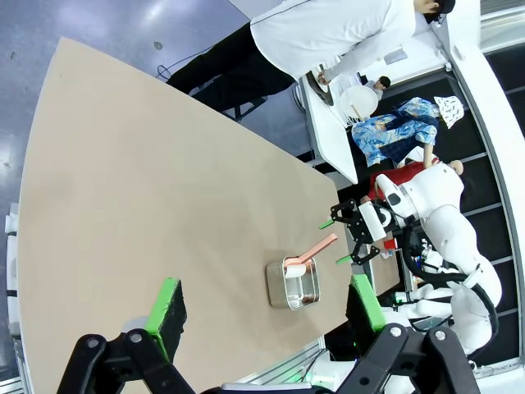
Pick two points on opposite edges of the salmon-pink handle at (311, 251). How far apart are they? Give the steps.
Physical span ≈ 10.7 cm
Endpoints: (299, 261), (335, 235)
Span in pixels = sqrt((335 - 299)^2 + (261 - 235)^2) = 44 px
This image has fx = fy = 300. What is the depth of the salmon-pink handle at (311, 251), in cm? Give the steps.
Distance = focal length * physical span / span in pixels = 300 * 10.7 / 44 = 73.0 cm
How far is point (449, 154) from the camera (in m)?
4.11
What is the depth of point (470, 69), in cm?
361.0
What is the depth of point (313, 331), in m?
0.80
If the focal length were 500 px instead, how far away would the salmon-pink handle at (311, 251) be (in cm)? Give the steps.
Distance = focal length * physical span / span in pixels = 500 * 10.7 / 44 = 121.6 cm
